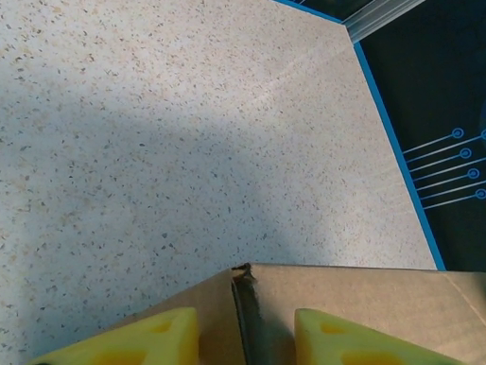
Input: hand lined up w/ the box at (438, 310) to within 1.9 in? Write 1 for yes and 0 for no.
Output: 0
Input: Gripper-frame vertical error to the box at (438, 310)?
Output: 2.0 in down
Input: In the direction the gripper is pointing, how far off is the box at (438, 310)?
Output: 2.3 in
